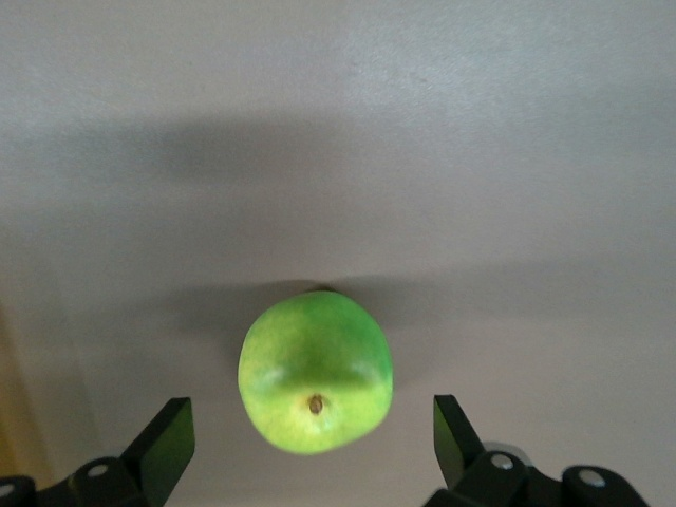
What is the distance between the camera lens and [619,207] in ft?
0.739

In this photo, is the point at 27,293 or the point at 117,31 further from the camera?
the point at 27,293

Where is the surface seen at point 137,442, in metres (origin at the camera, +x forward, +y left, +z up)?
(0.118, 0.059, -0.054)

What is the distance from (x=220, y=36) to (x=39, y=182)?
12.9cm

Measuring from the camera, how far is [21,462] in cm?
29.0

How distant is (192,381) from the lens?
266 mm

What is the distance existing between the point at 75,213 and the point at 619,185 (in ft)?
0.995

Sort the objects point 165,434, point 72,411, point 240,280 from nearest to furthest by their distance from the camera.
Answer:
point 165,434, point 240,280, point 72,411

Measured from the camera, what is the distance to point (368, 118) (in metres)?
0.211

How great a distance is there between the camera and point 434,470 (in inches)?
11.36

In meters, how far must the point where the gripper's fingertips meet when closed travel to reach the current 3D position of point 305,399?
0.028

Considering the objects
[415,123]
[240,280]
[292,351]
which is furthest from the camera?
[240,280]

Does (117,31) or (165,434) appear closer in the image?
(165,434)

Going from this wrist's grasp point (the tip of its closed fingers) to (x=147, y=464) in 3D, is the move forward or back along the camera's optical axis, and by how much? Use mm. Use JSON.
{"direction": "back", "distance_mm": 49}

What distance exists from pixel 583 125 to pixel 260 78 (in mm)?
169

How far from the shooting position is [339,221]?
0.230m

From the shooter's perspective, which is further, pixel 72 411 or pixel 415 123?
pixel 72 411

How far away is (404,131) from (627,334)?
189mm

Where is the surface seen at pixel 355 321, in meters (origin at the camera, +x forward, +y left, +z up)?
(0.207, -0.008, -0.034)

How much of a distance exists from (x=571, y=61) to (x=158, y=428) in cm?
24.0

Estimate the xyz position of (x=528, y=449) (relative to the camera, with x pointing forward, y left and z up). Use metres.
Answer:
(0.282, -0.131, -0.135)

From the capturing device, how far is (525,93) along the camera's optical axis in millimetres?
207

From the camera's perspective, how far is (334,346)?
0.619ft

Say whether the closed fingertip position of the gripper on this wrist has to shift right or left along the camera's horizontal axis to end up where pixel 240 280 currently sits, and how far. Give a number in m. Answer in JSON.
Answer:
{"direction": "left", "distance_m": 0.048}

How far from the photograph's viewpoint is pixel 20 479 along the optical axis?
100 millimetres

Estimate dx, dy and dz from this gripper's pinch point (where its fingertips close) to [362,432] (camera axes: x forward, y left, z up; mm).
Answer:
(42, -22, -30)
